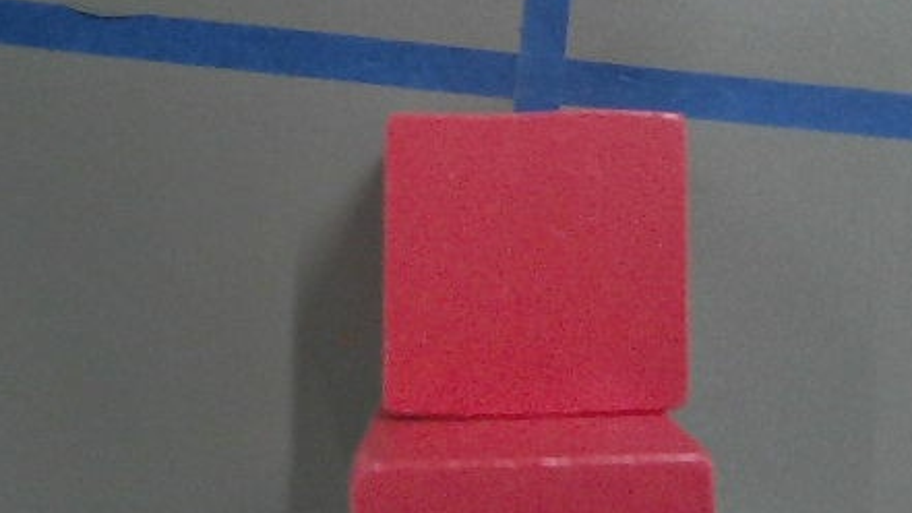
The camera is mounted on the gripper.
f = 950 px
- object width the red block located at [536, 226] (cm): 5
